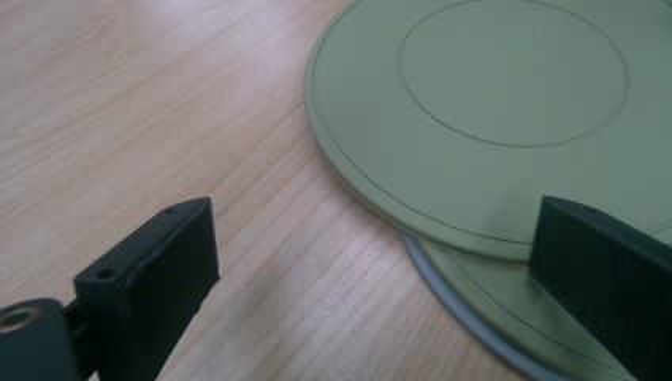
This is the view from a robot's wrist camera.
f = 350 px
### I need to know: is pixel <362, 143> over 50 millimetres from the camera?
A: No
B: Yes
B: Yes

### What distance is pixel <469, 272> from the camera at?
A: 103 millimetres
B: 147 millimetres
A: 103 millimetres

### Farther one, pixel <311, 307> or pixel <576, 265>?
A: pixel <576, 265>
B: pixel <311, 307>
B: pixel <311, 307>

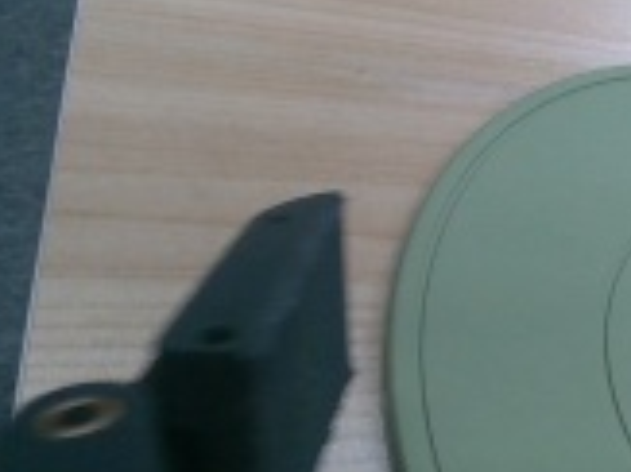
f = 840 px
### I need to know: is pixel <570, 206> over 300 millimetres from the camera?
A: Yes
B: No
B: No

### What distance is pixel <365, 141> from the camera at?
A: 253 millimetres
B: 175 millimetres
B: 175 millimetres

### Farther one, pixel <288, 446> or pixel <29, 118>?
A: pixel <288, 446>
B: pixel <29, 118>
B: pixel <29, 118>

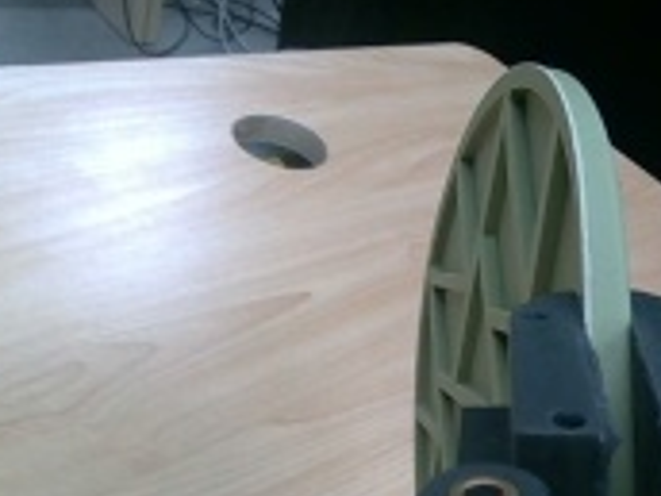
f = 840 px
### I need to know: is pixel <605, 44> over 500 millimetres from the camera?
A: Yes
B: No
A: Yes

### What distance is pixel <639, 486> from the camera at?
A: 196 millimetres
B: 126 millimetres
C: 81 millimetres
D: 305 millimetres
C: 81 millimetres

### Farther one, pixel <397, 105> or pixel <74, 136>?
A: pixel <74, 136>
B: pixel <397, 105>
B: pixel <397, 105>

